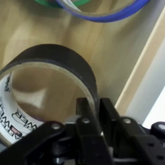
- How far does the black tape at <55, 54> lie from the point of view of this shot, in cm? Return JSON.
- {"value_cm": 16.0}
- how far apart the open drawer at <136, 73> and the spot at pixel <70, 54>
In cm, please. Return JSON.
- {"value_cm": 5.4}
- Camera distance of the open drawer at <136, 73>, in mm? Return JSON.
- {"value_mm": 164}
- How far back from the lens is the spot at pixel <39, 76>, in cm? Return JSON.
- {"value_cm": 23.1}
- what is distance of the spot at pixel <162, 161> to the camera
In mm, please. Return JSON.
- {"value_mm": 90}
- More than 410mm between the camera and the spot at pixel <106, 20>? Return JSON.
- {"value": false}
